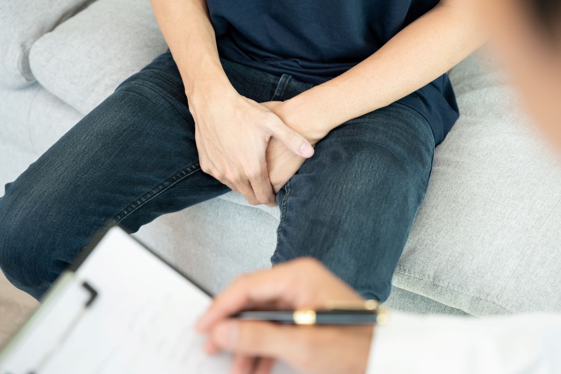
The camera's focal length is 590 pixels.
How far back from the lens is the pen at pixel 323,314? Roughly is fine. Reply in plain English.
Estimated at 17 in.
